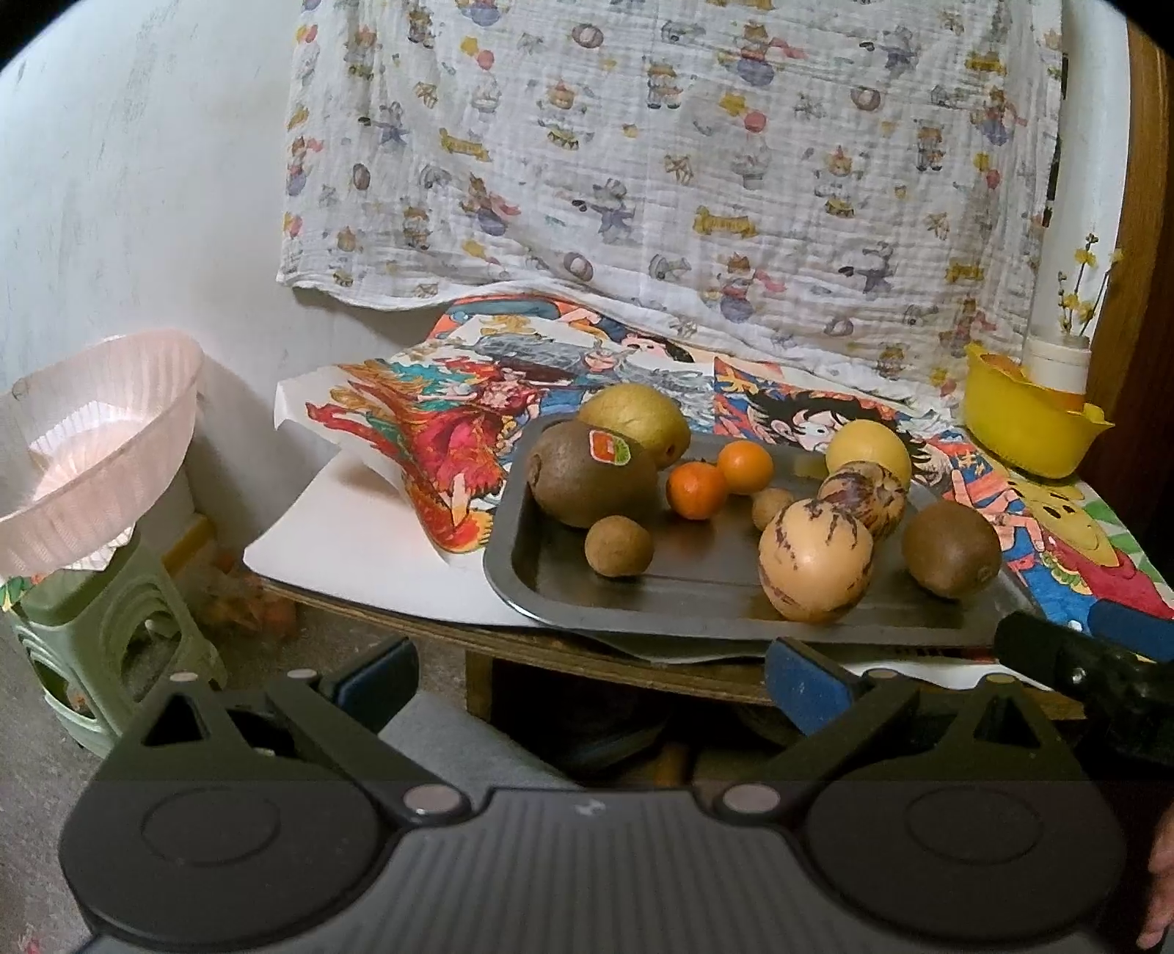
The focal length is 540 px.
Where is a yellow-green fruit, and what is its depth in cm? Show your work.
Position in the image: (637, 412)
Endpoints: (598, 392), (686, 447)
Span in pixels = sqrt((686 - 598)^2 + (447 - 392)^2) = 104 px
Real span: about 5.9 cm
Depth = focal length * real span / span in pixels = 540 * 5.9 / 104 = 30.6 cm
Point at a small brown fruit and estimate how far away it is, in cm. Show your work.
Position in the image: (617, 548)
Endpoints: (585, 546), (653, 546)
Span in pixels = 653 - 585 = 68 px
Real span: about 3.0 cm
Depth = focal length * real span / span in pixels = 540 * 3.0 / 68 = 23.8 cm
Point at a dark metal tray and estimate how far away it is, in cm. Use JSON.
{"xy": [698, 588], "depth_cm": 24.4}
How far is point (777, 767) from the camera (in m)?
0.062
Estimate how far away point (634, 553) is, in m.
0.230
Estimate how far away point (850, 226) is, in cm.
50.4
